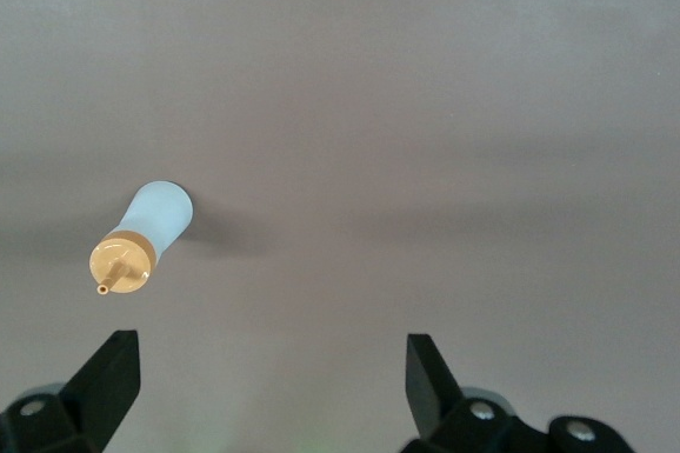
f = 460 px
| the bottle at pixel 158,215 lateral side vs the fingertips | left |
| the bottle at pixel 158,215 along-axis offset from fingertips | 29.4 cm |
